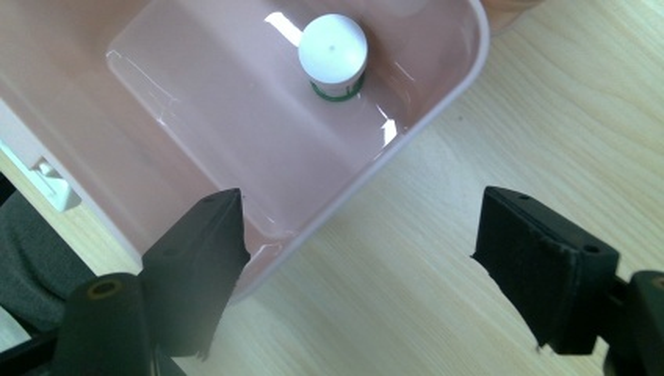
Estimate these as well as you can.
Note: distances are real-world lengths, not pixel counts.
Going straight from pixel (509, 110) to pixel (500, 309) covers 0.144 m.
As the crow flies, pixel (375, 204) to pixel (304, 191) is 0.053 m.
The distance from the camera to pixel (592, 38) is 0.239 m.
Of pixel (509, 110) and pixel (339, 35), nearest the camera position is pixel (339, 35).
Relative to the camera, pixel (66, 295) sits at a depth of 0.340 m.
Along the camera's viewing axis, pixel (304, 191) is 0.251 m out.
